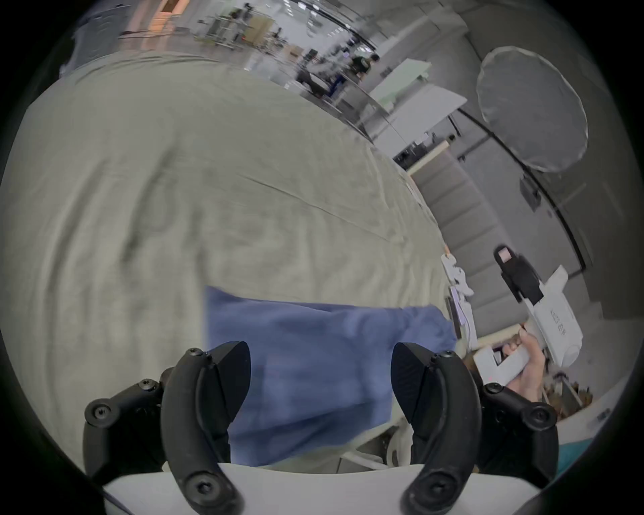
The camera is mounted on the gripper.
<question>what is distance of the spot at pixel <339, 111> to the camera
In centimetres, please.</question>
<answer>312.5 centimetres.</answer>
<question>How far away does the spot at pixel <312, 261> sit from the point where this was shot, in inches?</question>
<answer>Looks like 10.7 inches.</answer>
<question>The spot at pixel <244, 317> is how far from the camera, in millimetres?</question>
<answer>That's 172 millimetres.</answer>
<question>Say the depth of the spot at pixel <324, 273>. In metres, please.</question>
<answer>About 0.276 metres from the camera.</answer>
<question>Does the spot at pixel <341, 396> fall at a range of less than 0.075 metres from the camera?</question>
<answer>no</answer>
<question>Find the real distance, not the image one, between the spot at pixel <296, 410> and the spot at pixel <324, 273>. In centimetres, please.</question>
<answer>Estimated: 18.4 centimetres.</answer>
